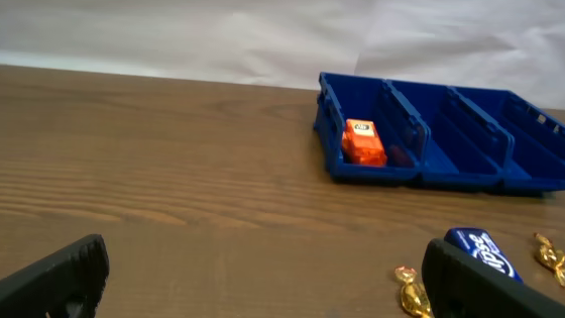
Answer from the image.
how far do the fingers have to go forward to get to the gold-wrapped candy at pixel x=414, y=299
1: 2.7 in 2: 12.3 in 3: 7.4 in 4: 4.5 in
4
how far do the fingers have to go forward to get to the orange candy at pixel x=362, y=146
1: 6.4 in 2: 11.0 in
2
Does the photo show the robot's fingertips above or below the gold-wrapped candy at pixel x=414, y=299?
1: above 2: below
1
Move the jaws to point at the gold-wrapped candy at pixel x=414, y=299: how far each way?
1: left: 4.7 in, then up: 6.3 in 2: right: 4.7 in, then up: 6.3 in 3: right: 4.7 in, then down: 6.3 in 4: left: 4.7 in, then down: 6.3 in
3
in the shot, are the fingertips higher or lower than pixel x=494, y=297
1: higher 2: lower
1
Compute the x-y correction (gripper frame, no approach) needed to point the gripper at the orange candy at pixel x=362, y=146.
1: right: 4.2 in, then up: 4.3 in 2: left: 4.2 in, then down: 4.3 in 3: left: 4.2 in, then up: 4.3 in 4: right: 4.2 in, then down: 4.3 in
4
